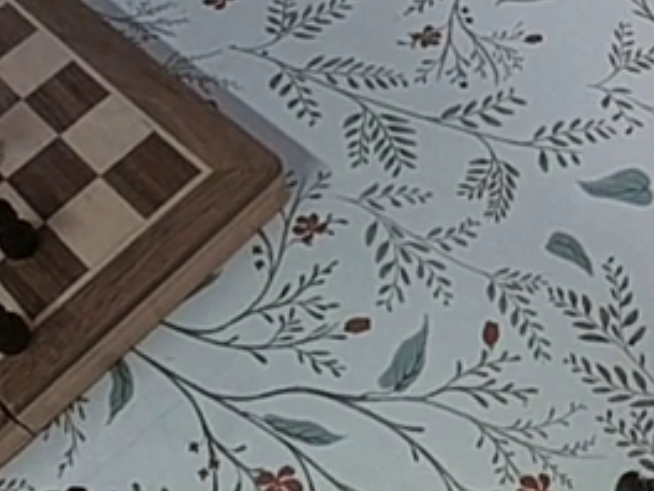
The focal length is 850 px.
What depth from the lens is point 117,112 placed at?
0.35 m

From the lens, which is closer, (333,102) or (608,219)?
(608,219)

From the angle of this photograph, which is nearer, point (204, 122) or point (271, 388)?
point (271, 388)

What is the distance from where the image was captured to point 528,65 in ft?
1.23

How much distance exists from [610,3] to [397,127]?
0.13 meters

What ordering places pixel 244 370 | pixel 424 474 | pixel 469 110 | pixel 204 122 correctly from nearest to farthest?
1. pixel 424 474
2. pixel 244 370
3. pixel 204 122
4. pixel 469 110

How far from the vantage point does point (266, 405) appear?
0.31m

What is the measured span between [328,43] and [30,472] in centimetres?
23.2

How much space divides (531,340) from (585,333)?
2.1 centimetres

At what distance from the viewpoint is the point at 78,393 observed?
310 millimetres

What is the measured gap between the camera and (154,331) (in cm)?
32.8

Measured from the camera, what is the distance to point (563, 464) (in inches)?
11.41

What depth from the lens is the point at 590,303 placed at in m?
0.32

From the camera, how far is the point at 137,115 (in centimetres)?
34.7

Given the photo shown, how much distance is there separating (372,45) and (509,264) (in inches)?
5.01

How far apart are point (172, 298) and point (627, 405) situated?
0.578ft

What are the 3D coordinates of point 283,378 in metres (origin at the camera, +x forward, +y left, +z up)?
(0.315, 0.016, -0.050)

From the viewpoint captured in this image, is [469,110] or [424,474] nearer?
[424,474]

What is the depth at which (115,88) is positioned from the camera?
355 millimetres

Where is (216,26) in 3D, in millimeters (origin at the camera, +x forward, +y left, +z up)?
(401, 54, 106)

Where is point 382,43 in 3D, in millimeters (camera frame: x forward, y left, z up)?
(387, -26, 94)

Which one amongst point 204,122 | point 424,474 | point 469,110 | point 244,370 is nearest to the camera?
point 424,474

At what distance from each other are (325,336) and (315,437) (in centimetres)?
4.0
